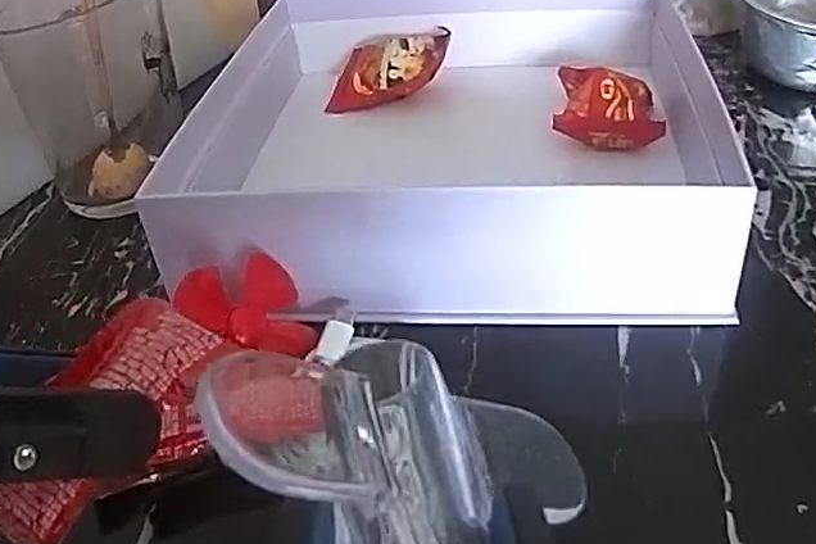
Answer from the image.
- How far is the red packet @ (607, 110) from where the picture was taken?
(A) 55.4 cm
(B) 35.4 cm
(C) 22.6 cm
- (B) 35.4 cm
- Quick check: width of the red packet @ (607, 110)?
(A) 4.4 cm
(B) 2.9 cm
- (A) 4.4 cm
